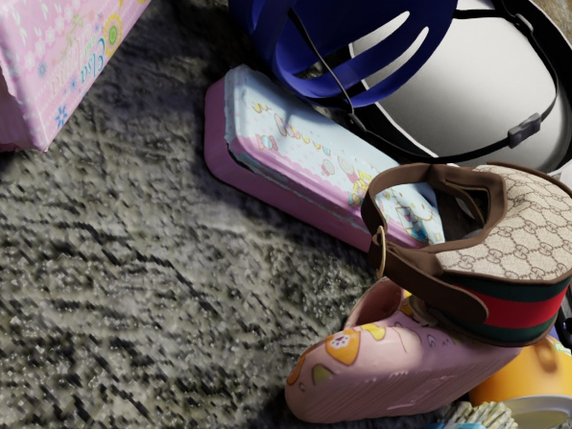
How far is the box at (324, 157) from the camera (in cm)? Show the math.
Edges: (207, 89), (442, 242)
True span across the view ≈ 19.0 cm
Span in the image = √((442 − 207)² + (242 − 89)²) = 280 px
Focal length ≈ 880 px
Distance from the camera = focal length × true span ÷ span in the image = 880 × 19.0 ÷ 280 = 59.7 cm
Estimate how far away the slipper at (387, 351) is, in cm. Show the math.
Edges: (301, 354), (519, 352)
True span across the view ≈ 13.4 cm
Span in the image = √((519 − 301)² + (354 − 352)²) = 218 px
Distance from the camera = focal length × true span ÷ span in the image = 880 × 13.4 ÷ 218 = 54.1 cm
